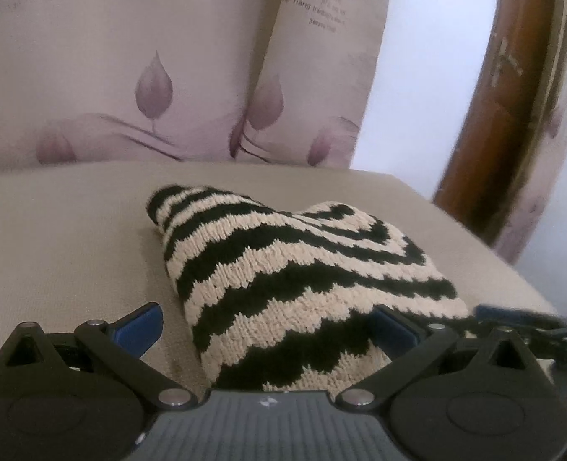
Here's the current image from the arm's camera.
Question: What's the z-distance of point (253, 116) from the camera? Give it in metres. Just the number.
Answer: 0.442

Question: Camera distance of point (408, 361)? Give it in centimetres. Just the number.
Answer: 7.5

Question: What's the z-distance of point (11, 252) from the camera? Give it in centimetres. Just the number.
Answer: 18.8

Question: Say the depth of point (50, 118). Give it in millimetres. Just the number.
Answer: 297

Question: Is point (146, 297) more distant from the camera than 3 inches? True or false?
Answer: true

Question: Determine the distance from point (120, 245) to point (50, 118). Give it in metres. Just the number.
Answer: 0.227

